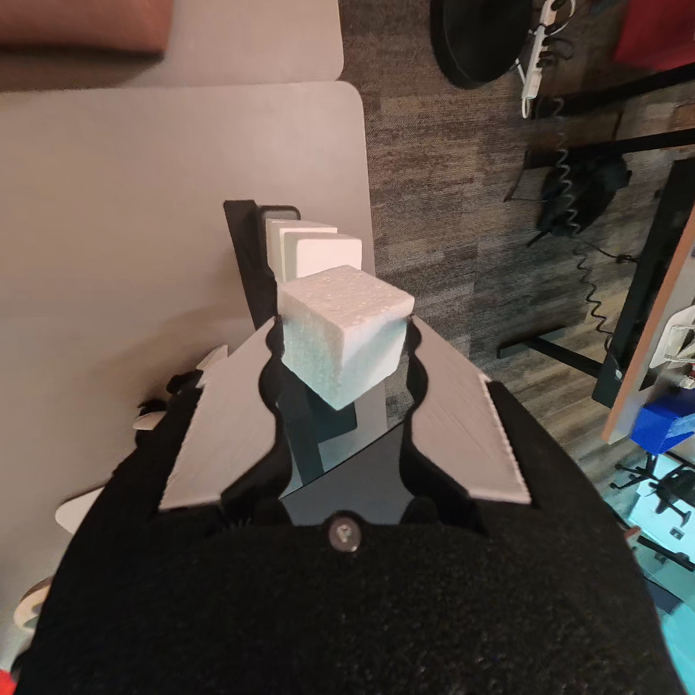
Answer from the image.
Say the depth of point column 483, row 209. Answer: Roughly 137.9 cm
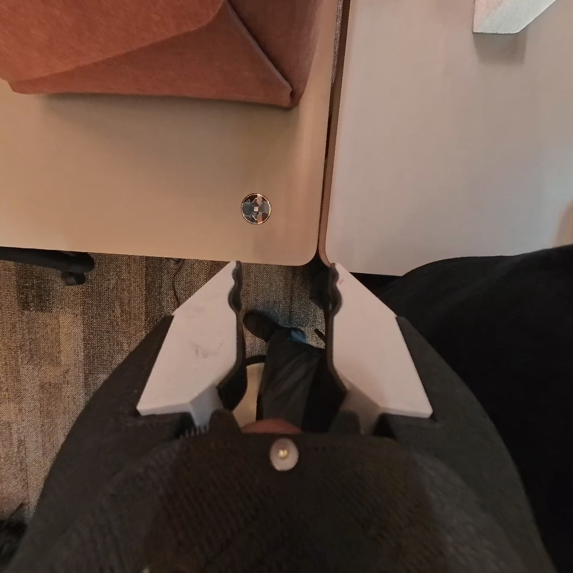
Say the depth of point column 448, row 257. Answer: Roughly 26.9 cm
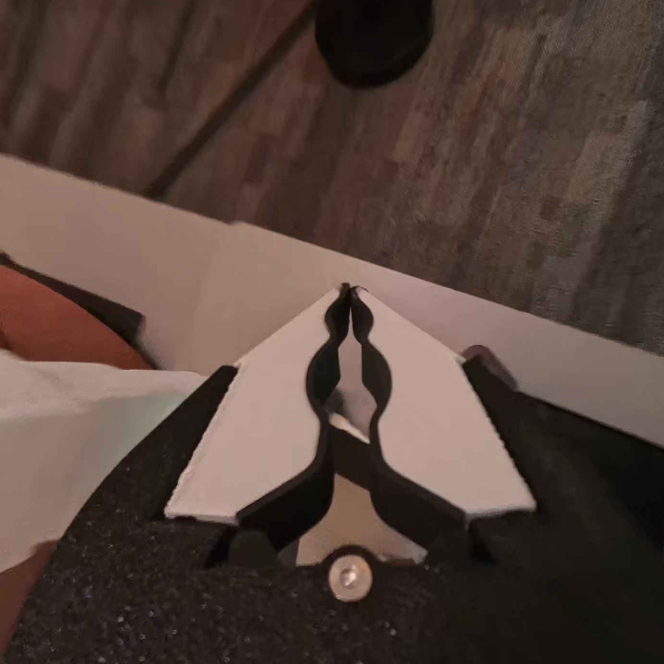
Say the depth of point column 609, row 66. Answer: Roughly 98.6 cm
